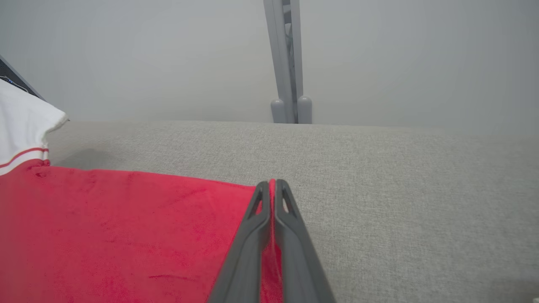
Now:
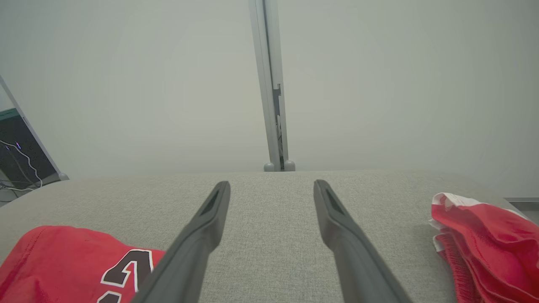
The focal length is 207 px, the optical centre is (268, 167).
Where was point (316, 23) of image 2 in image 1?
out of view
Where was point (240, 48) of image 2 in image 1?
out of view
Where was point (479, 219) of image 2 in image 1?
out of view
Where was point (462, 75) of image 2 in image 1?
out of view
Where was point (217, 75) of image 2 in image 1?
out of view
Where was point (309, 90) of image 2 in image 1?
out of view
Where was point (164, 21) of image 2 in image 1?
out of view
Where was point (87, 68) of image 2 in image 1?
out of view
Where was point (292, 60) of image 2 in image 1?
out of view
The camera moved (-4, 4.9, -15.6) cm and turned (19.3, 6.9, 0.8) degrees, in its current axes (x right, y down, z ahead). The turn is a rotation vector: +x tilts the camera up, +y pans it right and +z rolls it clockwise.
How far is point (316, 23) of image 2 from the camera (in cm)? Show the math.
Same point in image 1: out of view, so can't triangulate
Estimated depth ≈ 54.8 cm
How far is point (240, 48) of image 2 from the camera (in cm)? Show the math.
Same point in image 1: out of view, so can't triangulate
Estimated depth ≈ 60.2 cm
